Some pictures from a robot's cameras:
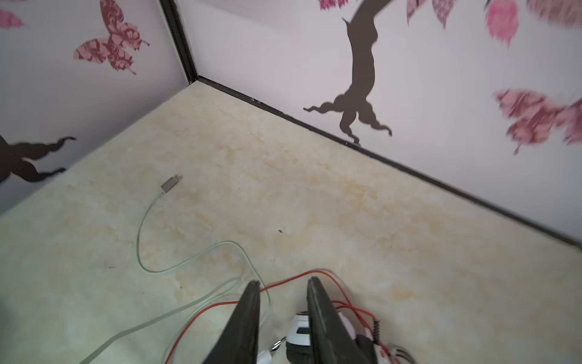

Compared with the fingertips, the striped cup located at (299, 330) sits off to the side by 2.5 cm to the right.
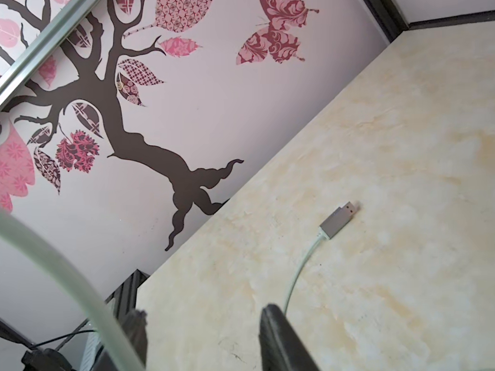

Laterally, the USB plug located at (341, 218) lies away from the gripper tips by 16.8 cm to the right.
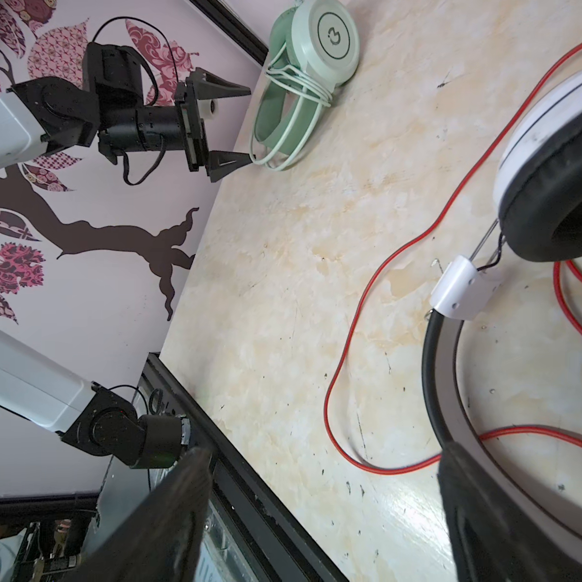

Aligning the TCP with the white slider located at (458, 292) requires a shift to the right.
